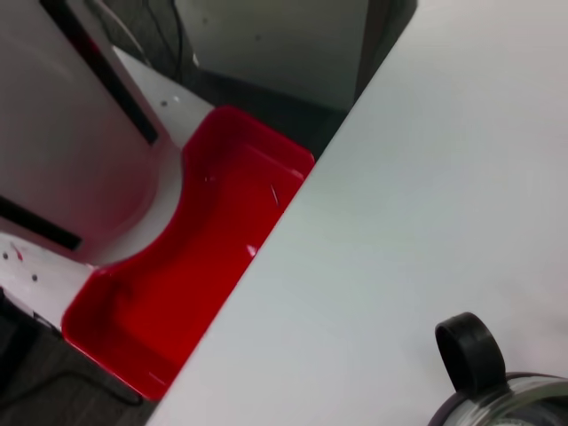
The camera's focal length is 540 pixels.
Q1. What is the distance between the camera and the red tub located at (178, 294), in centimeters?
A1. 73.6 cm

